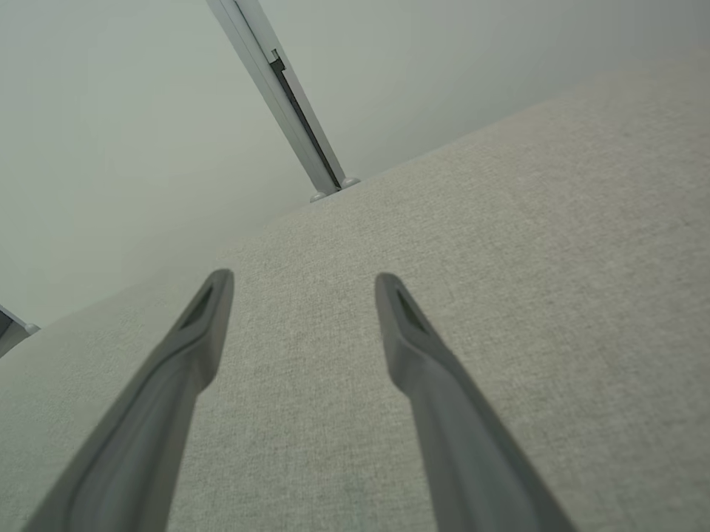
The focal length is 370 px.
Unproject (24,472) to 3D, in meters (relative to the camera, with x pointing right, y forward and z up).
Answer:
(-0.272, 0.257, -0.173)

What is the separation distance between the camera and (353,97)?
0.607 m

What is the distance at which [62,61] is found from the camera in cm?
53.4

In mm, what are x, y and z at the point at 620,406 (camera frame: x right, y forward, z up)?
(104, 153, -55)

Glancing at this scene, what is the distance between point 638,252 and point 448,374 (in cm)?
17.9

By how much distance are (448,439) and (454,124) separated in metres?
0.656

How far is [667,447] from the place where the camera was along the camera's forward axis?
0.457 feet

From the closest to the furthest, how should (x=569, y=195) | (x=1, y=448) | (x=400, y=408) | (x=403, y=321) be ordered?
(x=403, y=321) → (x=400, y=408) → (x=569, y=195) → (x=1, y=448)

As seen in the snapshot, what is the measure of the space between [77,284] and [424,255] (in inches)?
37.42

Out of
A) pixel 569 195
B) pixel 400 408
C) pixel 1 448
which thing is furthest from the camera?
pixel 1 448

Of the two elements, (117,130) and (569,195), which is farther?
(117,130)

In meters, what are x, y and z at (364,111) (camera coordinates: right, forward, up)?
(0.014, 0.623, 0.267)

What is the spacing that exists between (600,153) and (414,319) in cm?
25.5

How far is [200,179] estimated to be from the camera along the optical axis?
0.676m

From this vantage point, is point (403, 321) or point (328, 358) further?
point (328, 358)

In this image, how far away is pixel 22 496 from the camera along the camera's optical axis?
0.785ft

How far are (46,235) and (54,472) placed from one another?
72.8 cm

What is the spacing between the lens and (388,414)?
183 mm

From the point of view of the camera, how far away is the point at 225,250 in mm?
411

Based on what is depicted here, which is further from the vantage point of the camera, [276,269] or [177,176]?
[177,176]

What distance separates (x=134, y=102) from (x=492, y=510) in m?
0.740

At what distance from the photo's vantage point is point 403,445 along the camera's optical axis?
17.1 centimetres

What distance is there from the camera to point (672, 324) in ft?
0.551
